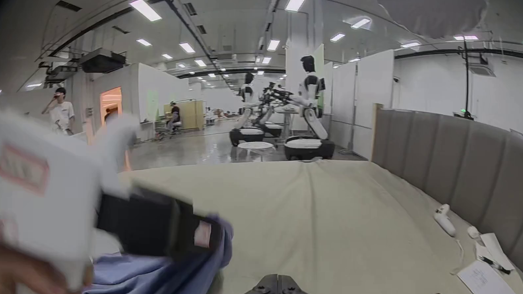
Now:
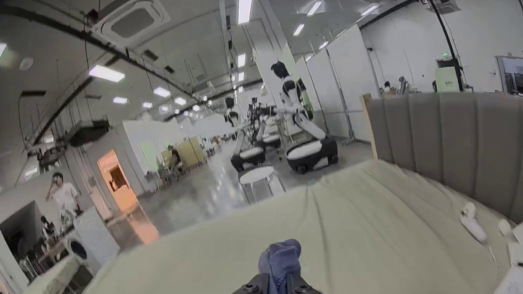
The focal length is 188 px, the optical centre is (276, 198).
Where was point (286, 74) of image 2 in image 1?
[312, 70]
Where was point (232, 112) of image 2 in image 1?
[248, 87]
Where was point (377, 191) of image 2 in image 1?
[365, 180]
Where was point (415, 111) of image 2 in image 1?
[416, 126]
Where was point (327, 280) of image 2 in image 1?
[310, 221]
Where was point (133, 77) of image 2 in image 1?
[168, 23]
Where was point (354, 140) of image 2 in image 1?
[351, 152]
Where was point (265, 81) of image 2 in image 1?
[288, 72]
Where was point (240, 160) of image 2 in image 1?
[239, 135]
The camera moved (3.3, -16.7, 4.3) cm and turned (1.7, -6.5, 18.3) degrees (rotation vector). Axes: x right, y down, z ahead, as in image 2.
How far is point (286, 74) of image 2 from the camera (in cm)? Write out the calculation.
In image 1: (312, 70)
Lens distortion: too large to triangulate
Estimated depth ≈ 214.5 cm
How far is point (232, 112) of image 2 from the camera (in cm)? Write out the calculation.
In image 1: (248, 87)
Lens distortion: too large to triangulate
Estimated depth ≈ 344.2 cm
